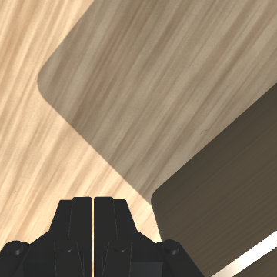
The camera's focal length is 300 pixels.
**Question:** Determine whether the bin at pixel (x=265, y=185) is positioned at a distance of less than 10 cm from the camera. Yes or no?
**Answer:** No.

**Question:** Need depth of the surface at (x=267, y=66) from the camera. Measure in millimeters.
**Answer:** Roughly 175 mm.

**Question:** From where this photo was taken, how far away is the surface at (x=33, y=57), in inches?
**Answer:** Roughly 6.1 in.

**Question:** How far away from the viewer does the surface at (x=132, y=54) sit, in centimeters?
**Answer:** Roughly 16.1 cm.

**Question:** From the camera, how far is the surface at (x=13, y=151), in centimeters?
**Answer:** Roughly 17.5 cm.

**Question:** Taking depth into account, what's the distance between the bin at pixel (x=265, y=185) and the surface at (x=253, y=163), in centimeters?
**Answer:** Roughly 1.6 cm.

